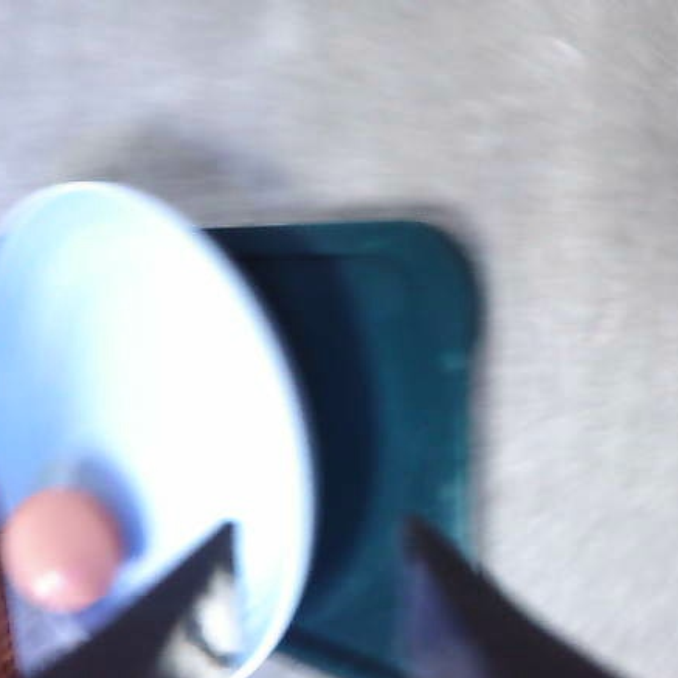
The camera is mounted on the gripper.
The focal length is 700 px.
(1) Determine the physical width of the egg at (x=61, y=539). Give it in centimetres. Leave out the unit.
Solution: 5.1
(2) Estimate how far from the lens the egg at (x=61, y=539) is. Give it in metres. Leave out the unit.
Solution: 0.281
